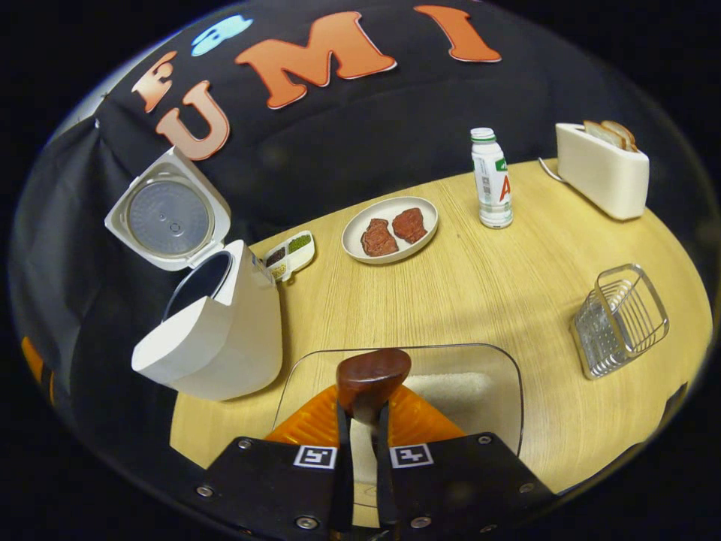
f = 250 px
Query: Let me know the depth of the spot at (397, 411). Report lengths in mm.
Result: 95
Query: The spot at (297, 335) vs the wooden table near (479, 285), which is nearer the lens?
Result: wooden table near (479, 285)
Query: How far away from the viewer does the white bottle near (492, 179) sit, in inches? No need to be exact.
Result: 12
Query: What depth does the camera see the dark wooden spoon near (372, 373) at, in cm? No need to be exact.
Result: 9
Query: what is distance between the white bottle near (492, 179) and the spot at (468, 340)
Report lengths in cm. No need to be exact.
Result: 26
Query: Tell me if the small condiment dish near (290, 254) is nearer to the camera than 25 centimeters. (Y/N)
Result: N.
